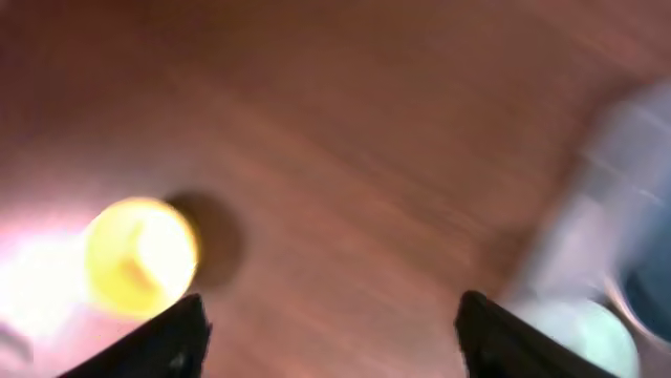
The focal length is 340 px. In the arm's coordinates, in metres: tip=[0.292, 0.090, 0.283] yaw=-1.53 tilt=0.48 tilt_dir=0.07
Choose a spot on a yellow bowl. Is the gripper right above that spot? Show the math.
Yellow bowl: pixel (141, 235)
Going straight down, the gripper lands at: (339, 224)
Gap right in the picture ≈ -0.233 m
Gap up in the picture ≈ -0.016 m
Picture right, in the arm's axes = (cos(yaw), sin(yaw)) = (cos(-1.53), sin(-1.53)) = (0.041, -0.999)
Picture up, in the arm's axes = (-sin(yaw), cos(yaw)) = (0.999, 0.041)
Move = gap right × picture right + gap up × picture up = -0.233 × (0.041, -0.999) + (-0.016) × (0.999, 0.041) = (-0.026, 0.232) m
Target = tip + move = (0.292, 0.090) + (-0.026, 0.232) = (0.266, 0.322) m
Length of the move = √((-0.026)² + 0.232²) = 0.233 m
Lined up (within 0.02 m)? 0.233 ≥ 0.02, so no
